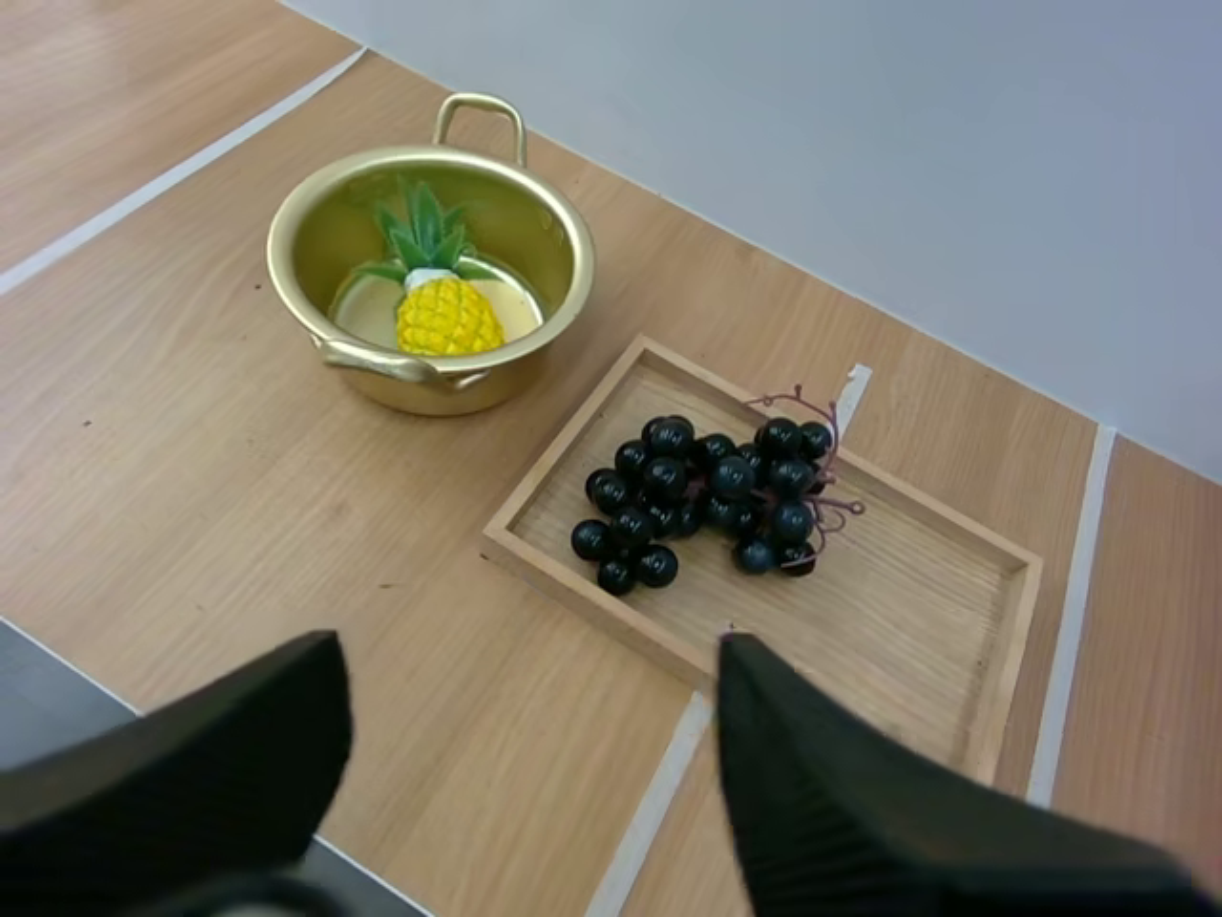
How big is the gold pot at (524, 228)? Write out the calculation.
Physical size ≈ 15.8 cm
Opposite edges: (367, 152), (513, 392)
Size in the image = sqrt((513 - 367)^2 + (392 - 152)^2) = 281 px
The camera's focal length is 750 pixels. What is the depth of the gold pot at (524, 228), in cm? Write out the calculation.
Distance = focal length * physical size / size in the image = 750 * 15.8 / 281 = 42.2 cm
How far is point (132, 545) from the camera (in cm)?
34.8
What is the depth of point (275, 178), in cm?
48.8
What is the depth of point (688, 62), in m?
0.460
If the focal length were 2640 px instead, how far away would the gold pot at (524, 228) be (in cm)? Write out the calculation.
Distance = focal length * physical size / size in the image = 2640 * 15.8 / 281 = 148.4 cm
